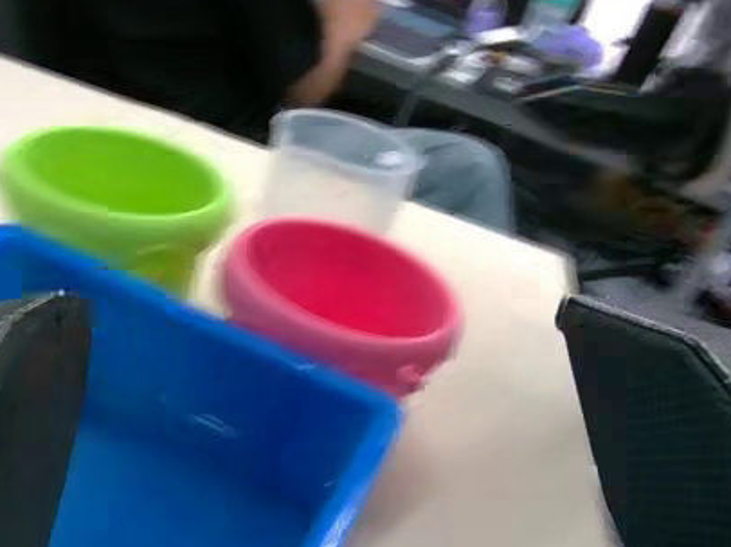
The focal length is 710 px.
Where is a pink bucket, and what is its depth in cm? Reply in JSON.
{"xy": [335, 283], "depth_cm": 37.2}
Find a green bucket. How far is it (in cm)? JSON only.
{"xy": [150, 225], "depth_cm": 30.0}
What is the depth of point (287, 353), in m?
0.271
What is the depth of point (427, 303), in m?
0.346
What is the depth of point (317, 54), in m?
1.036
